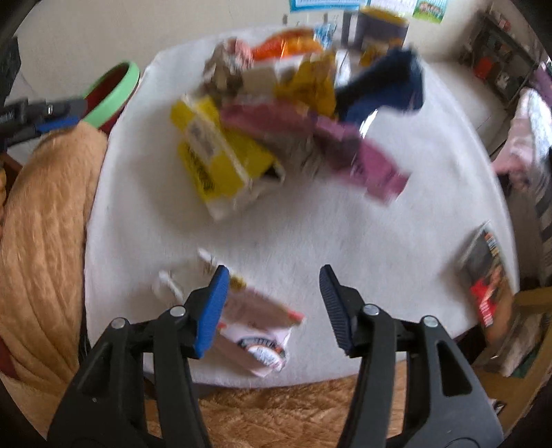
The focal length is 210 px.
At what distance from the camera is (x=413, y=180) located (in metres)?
0.169

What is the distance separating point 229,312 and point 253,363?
4.2cm

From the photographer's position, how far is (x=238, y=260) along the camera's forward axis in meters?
0.157

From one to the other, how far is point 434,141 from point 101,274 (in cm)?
38.9

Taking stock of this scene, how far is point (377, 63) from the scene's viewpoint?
10.6 cm

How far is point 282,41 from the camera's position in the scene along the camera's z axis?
196 millimetres

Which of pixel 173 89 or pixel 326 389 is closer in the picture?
pixel 326 389

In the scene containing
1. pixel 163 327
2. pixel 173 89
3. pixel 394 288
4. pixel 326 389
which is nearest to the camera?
pixel 163 327

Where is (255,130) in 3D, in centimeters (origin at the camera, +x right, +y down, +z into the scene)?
(-1.5, -6.7, 15.3)

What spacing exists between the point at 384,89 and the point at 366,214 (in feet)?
0.326

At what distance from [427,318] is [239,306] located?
114 millimetres

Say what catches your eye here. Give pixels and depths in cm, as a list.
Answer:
- pink-white wrapper (255, 331): 13.0 cm
- white-clothed tabletop (310, 234): 16.0 cm

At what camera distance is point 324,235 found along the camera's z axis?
6.25 inches

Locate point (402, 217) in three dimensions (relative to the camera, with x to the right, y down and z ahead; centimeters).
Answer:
(10.9, 0.0, 15.8)

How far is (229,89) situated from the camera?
17.6 centimetres

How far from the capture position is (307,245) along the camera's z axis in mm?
157

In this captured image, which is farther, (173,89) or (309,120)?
(173,89)

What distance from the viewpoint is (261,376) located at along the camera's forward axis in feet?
0.414
